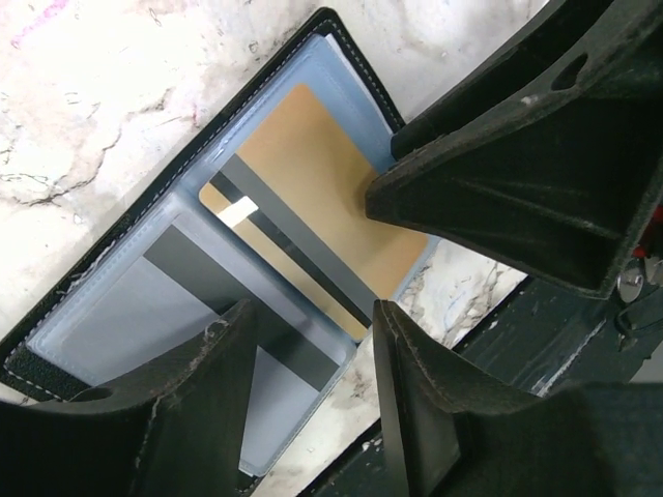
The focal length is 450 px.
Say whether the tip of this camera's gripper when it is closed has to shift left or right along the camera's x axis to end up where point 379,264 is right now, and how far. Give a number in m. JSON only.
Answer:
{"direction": "right", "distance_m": 0.025}

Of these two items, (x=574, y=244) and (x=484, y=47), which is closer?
(x=574, y=244)

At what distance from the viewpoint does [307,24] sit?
163 mm

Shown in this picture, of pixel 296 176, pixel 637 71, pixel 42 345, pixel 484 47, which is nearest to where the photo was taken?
pixel 637 71

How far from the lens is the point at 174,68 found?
14.5 centimetres

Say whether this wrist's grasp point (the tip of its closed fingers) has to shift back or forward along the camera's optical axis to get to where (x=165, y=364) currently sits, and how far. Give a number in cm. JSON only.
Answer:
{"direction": "back", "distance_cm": 5.8}

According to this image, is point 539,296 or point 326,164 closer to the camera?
point 326,164

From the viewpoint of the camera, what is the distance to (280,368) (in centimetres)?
16.7

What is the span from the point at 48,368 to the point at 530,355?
0.23 m

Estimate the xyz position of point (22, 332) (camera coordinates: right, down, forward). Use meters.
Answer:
(-0.091, 0.025, 0.131)

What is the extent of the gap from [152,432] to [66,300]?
8.8cm

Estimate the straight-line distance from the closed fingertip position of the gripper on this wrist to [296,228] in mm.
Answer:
33

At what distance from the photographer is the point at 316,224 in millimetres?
168

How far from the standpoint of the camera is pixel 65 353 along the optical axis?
0.14 metres

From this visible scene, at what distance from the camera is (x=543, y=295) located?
0.834 feet

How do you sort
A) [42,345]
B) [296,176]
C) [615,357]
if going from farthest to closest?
[615,357], [296,176], [42,345]

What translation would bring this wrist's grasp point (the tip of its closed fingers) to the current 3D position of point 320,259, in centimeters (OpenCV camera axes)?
(0.1, -1.6, 2.2)

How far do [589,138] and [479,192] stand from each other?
1.29 inches

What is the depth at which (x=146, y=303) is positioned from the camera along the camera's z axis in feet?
0.47

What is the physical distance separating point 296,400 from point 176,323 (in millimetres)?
56

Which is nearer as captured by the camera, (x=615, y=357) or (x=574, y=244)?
(x=574, y=244)

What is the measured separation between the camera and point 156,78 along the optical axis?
14.2 centimetres

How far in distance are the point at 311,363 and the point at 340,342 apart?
0.61 inches

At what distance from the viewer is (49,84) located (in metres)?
0.13

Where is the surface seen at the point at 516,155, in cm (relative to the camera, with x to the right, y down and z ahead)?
(5.1, -2.6, 12.4)

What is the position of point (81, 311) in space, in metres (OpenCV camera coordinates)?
(-0.076, 0.019, 0.136)

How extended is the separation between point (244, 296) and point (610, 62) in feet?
0.41
